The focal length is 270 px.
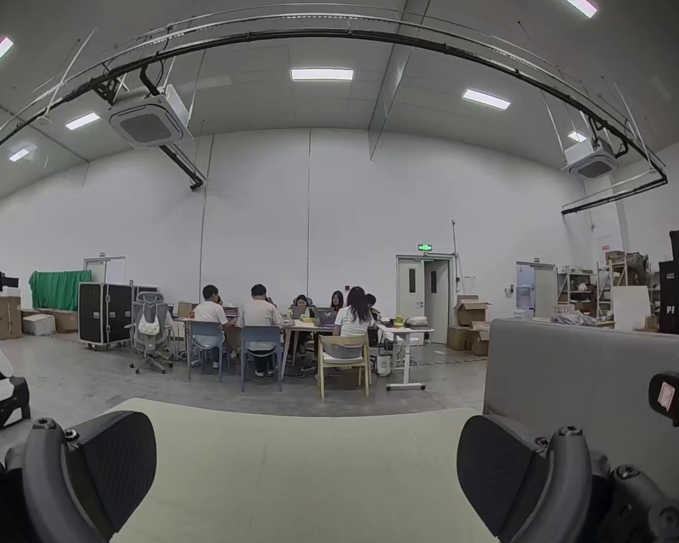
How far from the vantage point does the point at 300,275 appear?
19.962 ft

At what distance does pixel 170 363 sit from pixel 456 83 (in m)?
7.547

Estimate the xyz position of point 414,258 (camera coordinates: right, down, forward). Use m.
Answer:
(1.848, -0.316, 6.471)

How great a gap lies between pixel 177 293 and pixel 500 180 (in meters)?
9.407

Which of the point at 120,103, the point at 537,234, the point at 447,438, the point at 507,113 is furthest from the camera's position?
the point at 537,234

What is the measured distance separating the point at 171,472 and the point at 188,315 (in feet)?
12.429

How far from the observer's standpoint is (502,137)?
6.337m

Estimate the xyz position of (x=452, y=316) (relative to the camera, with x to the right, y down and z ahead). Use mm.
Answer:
(2882, 1098, 6451)

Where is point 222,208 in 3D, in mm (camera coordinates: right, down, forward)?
(-2805, -1569, 6051)

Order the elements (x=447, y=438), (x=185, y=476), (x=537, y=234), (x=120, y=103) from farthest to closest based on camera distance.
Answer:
(x=537, y=234)
(x=120, y=103)
(x=447, y=438)
(x=185, y=476)

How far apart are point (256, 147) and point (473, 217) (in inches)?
235.72

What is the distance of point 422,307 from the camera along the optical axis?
21.086 ft

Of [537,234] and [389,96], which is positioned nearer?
[389,96]

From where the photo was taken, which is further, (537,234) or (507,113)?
(537,234)

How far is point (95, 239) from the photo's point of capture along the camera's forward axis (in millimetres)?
5567

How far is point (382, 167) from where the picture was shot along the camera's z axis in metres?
6.540

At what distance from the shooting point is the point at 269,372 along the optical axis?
3.508 metres

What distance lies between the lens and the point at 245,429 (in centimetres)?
105.0

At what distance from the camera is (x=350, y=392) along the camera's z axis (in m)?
3.021

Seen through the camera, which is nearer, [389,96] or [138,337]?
[138,337]

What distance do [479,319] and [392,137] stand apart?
5108 mm

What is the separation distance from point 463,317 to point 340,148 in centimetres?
510.0

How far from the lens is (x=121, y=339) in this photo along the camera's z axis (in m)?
4.065
